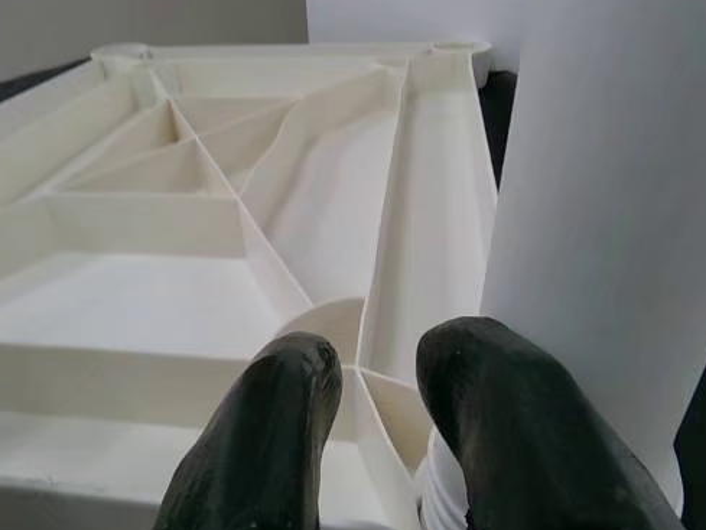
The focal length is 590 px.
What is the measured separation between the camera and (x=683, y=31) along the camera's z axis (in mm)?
66

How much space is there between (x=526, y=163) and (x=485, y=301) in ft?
0.087

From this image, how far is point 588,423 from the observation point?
0.066m

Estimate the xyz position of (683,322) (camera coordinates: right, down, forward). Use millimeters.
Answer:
(46, 8, 81)

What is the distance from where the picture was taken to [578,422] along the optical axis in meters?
0.066

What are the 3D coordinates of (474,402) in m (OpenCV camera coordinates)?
(0.016, 0.019, 0.079)

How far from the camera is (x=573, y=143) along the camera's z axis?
74 mm

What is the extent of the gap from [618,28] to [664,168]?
1.7 cm

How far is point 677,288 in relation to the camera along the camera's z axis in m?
0.078

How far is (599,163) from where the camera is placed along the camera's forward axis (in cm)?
7.2

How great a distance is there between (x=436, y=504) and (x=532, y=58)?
0.075 meters

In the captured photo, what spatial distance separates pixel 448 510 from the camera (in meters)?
0.101

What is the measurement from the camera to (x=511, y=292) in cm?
9.1

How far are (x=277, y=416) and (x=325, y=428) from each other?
0.014 meters

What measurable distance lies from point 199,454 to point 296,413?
0.013 meters

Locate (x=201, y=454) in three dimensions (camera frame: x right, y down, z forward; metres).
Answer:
(-0.018, 0.022, 0.067)

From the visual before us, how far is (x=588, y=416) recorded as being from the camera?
6.7 cm
